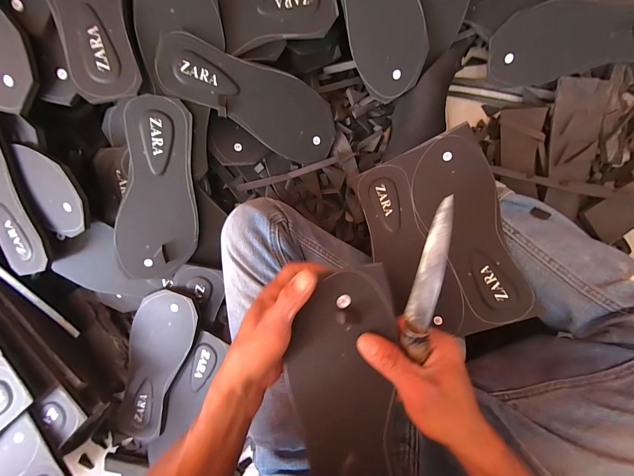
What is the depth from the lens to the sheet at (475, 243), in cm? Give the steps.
Opposite edges: (410, 149), (473, 334)
Actual size across the view ≈ 26.4 cm
Apparent size = √((473 − 410)² + (334 − 149)²) = 195 px
Focal length ≈ 290 px
Depth = focal length × actual size ÷ apparent size = 290 × 26.4 ÷ 195 = 39.3 cm
